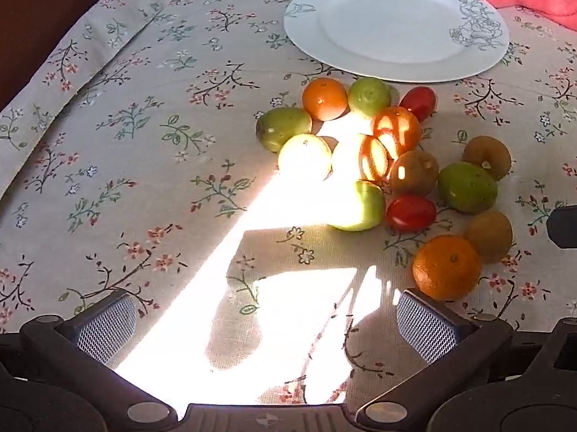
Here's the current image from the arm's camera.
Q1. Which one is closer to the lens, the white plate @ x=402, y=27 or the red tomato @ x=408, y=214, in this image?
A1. red tomato

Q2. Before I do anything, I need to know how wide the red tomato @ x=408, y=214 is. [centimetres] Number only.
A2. 2.0

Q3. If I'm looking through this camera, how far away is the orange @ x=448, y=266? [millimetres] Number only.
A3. 175

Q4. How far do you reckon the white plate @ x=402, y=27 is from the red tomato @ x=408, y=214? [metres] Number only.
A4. 0.211

